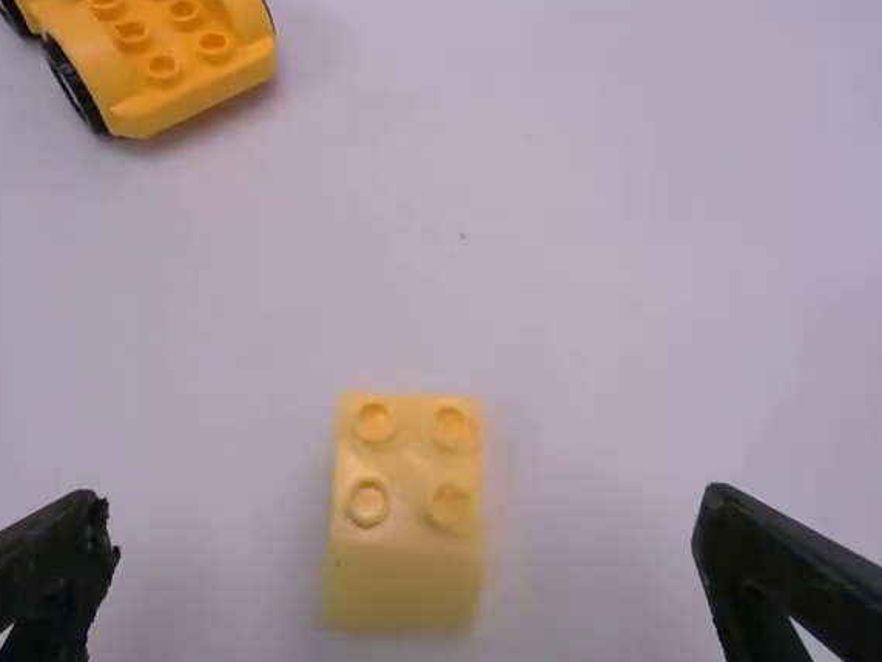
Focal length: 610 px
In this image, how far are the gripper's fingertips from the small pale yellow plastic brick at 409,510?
Roughly 2.8 centimetres
